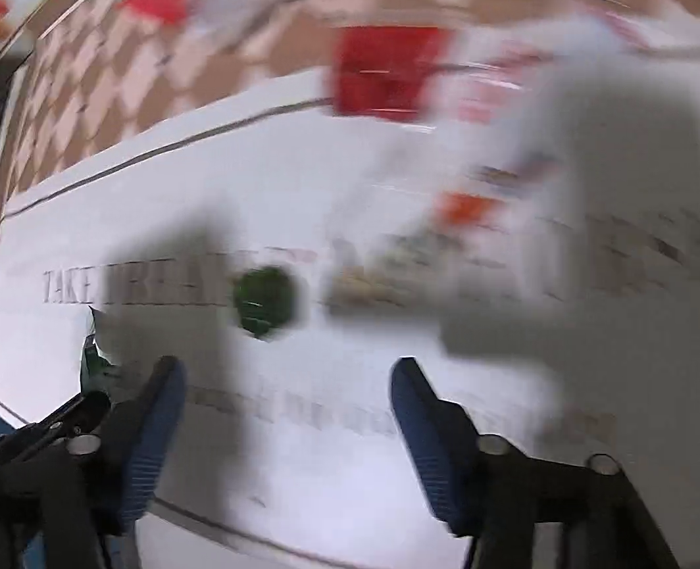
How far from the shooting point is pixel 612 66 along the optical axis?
0.404 ft

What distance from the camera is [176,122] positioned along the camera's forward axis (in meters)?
0.211

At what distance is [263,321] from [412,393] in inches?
3.61

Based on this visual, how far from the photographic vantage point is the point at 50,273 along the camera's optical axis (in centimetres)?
25.1

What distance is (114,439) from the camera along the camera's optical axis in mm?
71

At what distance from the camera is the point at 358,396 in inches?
6.04

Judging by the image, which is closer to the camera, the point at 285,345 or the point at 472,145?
the point at 472,145

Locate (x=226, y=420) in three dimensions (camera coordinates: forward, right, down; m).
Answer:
(0.175, -0.055, 0.064)

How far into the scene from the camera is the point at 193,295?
0.190 m

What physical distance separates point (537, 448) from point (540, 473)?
2.59 inches

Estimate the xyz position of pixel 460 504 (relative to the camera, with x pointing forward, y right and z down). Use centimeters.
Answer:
(6.8, 2.2, 4.2)

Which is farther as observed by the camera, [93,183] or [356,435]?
[93,183]

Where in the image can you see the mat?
[356, 471]

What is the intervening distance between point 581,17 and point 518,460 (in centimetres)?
17.2

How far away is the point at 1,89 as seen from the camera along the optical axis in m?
0.395

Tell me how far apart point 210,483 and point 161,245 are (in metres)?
0.128

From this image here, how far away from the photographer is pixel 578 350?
125 millimetres
